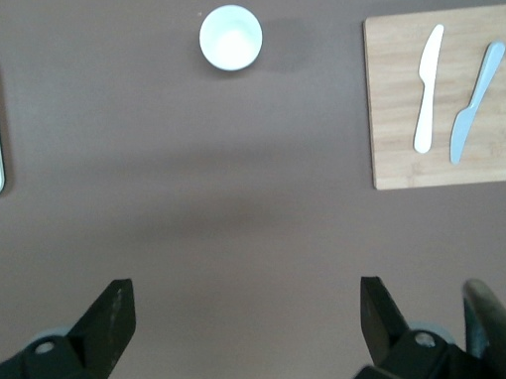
(1) Check the distance from my fingertips to the cup. Use cm. Round it.
Solution: 38 centimeters.
